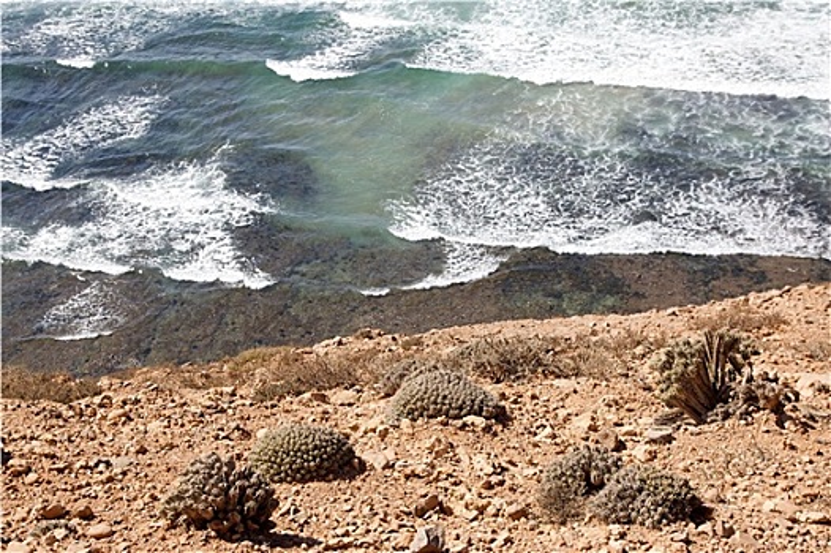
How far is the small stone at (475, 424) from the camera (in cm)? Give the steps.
Edge pixels: (465, 417), (489, 428)
True size ≈ 23.9 cm
Size in the image = √((489 - 465)² + (428 - 417)²) = 26 px
Focal length ≈ 930 px
Distance from the camera = focal length × true size / size in the image = 930 × 23.9 / 26 = 854.9 cm
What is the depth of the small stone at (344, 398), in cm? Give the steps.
Edge pixels: (328, 398), (360, 398)
True size ≈ 33.2 cm
Size in the image = 360 - 328 = 32 px
Distance from the camera = focal length × true size / size in the image = 930 × 33.2 / 32 = 964.9 cm
